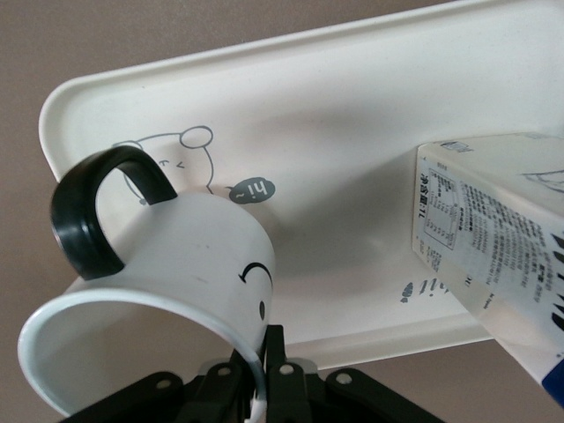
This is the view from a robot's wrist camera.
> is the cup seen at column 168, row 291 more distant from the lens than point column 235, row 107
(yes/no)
no
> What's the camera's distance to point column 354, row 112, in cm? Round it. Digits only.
19
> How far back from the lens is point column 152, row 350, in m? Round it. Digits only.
0.18
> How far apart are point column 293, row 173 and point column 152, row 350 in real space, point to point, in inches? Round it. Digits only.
5
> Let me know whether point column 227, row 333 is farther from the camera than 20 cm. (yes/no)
no
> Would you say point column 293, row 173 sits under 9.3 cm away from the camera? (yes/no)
no
